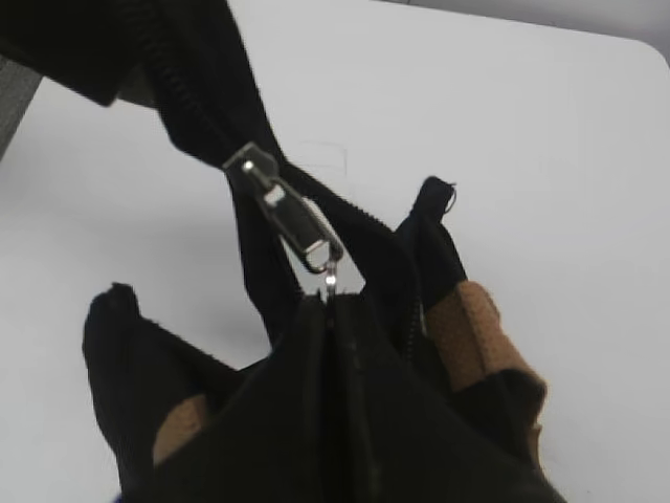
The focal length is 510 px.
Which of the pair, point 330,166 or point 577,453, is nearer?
point 577,453

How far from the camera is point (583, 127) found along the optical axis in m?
0.454

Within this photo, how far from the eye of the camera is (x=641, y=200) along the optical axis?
0.409 meters

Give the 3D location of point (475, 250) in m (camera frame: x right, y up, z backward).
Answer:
(0.098, -0.013, -0.365)

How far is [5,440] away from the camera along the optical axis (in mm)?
265

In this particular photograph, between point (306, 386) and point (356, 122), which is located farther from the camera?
point (356, 122)

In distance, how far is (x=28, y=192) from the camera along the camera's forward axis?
1.163 feet

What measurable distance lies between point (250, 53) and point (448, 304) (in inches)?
15.42

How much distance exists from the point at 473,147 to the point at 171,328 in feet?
0.901

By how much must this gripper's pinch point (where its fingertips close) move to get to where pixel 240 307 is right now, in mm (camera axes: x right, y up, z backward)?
(-59, -21, -200)

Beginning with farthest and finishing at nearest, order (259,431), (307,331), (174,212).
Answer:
(174,212)
(307,331)
(259,431)

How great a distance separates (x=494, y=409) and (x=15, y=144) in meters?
0.386

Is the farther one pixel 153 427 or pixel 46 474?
pixel 46 474

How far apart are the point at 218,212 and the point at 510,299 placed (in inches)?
8.21

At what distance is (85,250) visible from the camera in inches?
13.10

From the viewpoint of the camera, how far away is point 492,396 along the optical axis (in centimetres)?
12.8

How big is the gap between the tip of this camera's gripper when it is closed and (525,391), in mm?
51

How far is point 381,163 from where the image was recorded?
405 mm

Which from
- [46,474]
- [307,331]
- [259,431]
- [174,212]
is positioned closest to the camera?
[259,431]

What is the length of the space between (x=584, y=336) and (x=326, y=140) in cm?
23.4

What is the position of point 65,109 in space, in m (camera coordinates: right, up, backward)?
(-0.211, 0.096, -0.403)

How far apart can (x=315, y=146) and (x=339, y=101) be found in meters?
0.059

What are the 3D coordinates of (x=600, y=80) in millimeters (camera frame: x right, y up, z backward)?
(252, 146, -497)

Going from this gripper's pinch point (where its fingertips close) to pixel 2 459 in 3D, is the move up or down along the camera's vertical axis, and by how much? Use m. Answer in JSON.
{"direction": "down", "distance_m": 0.089}

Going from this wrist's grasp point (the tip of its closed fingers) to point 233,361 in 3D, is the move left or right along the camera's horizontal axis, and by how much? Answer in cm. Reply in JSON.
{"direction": "left", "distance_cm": 5.9}

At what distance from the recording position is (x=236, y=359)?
30.1 cm

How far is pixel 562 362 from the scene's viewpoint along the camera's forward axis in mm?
322
